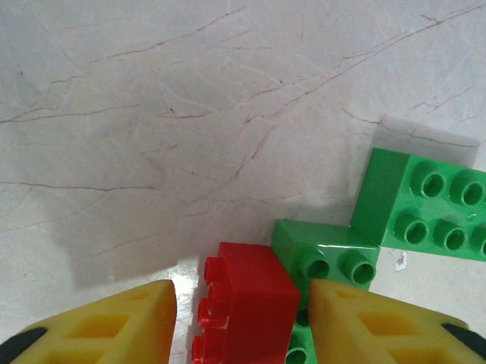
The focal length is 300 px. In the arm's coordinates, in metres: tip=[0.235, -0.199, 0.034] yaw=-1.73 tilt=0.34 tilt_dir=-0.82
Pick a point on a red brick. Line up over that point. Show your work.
Red brick: pixel (247, 296)
Where the gripper would land: (241, 295)
Error right in the image ≈ -0.001 m
Error up in the image ≈ 0.007 m
Image right, in the arm's axes = (cos(yaw), sin(yaw)) = (cos(-1.73), sin(-1.73)) = (-0.159, -0.987)
Image up, in the arm's axes = (-sin(yaw), cos(yaw)) = (0.987, -0.159)
Move = error right × image right + error up × image up = -0.001 × (-0.159, -0.987) + 0.007 × (0.987, -0.159) = (0.007, 0.000) m
Target = tip + move = (0.235, -0.199) + (0.007, 0.000) = (0.242, -0.199) m
Distance to move = √(0.007² + 0.000²) = 0.007 m
Lined up before the move (within 0.02 m)? 0.007 < 0.02, so yes
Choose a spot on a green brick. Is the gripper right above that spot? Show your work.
Green brick: pixel (326, 254)
Where the gripper would land: (241, 295)
Error right in the image ≈ 0.029 m
Error up in the image ≈ 0.011 m
Image right, in the arm's axes = (cos(yaw), sin(yaw)) = (cos(-1.73), sin(-1.73)) = (-0.159, -0.987)
Image up, in the arm's axes = (-sin(yaw), cos(yaw)) = (0.987, -0.159)
Move = error right × image right + error up × image up = 0.029 × (-0.159, -0.987) + 0.011 × (0.987, -0.159) = (0.006, -0.030) m
Target = tip + move = (0.235, -0.199) + (0.006, -0.030) = (0.241, -0.229) m
Distance to move = √(0.006² + (-0.030)²) = 0.031 m
Lined up (within 0.02 m)? 0.031 ≥ 0.02, so no
